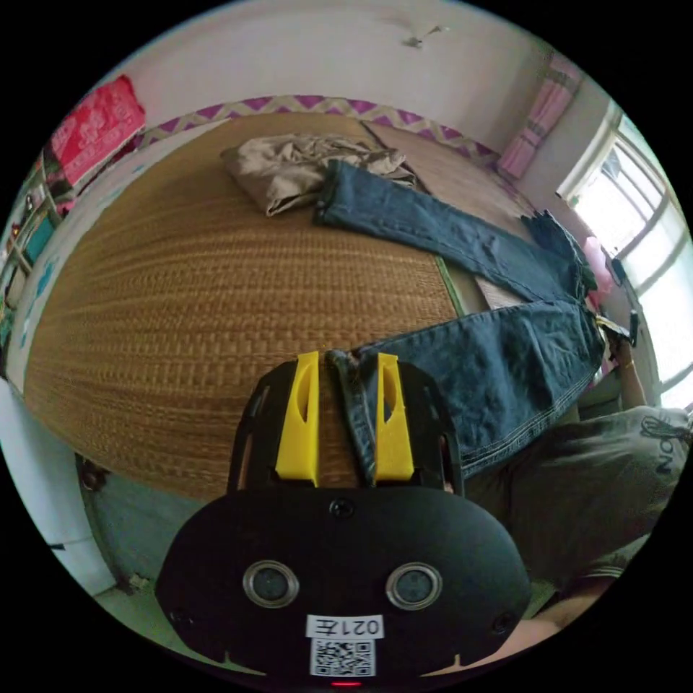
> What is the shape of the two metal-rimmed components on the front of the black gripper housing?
The two metal-rimmed components are circular.
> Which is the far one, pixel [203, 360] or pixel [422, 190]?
pixel [422, 190]
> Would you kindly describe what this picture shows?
A black gripper with two yellow fingers is positioned at the end of a leg of blue jeans laid out on a woven mat, while a crumpled khaki garment lies further back and a window lets in light on the right.
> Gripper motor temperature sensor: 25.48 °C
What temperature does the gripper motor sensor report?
25.48 °C
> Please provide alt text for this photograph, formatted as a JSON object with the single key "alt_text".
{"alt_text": "Fisheye view from a gripper with yellow fingers at the leg of a pair of blue jeans spread over a woven mat, with a khaki garment lying nearby."}
